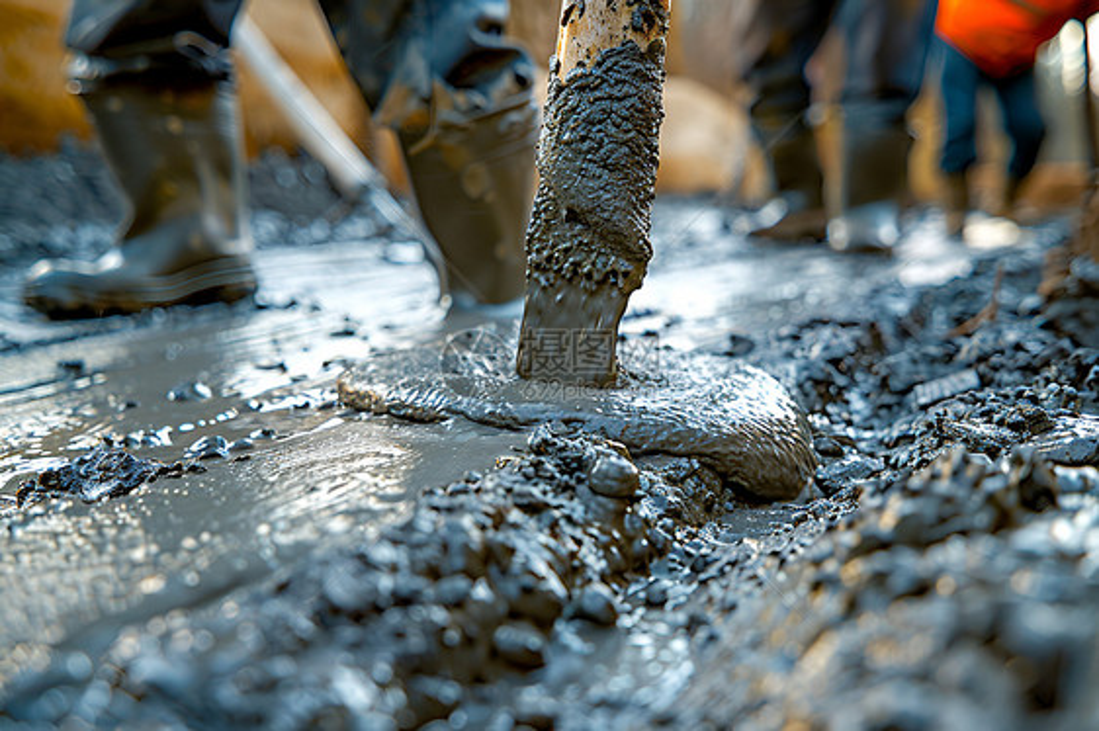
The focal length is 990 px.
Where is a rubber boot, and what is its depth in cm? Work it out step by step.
Position in the image: (163, 206)
Edges: (124, 311), (206, 83)
Apparent span = sqrt((206 - 124)^2 + (311 - 83)^2) = 242 px
Real span: about 31.9 cm
Depth = focal length * real span / apparent span = 990 * 31.9 / 242 = 130.5 cm
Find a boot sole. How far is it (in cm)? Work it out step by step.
Position in the image: (161, 292)
Edges: (30, 305), (255, 276)
Apparent span = sqrt((255 - 30)^2 + (305 - 276)^2) = 227 px
Real span: about 30.0 cm
Depth = focal length * real span / apparent span = 990 * 30.0 / 227 = 130.8 cm
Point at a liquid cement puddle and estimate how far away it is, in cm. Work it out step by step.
Position in the image: (624, 411)
Edges: (343, 376), (808, 438)
Apparent span = sqrt((808 - 343)^2 + (438 - 376)^2) = 469 px
Real span: about 38.3 cm
Depth = focal length * real span / apparent span = 990 * 38.3 / 469 = 80.8 cm
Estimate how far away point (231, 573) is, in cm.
61.9
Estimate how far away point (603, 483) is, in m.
0.688
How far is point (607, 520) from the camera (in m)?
0.679
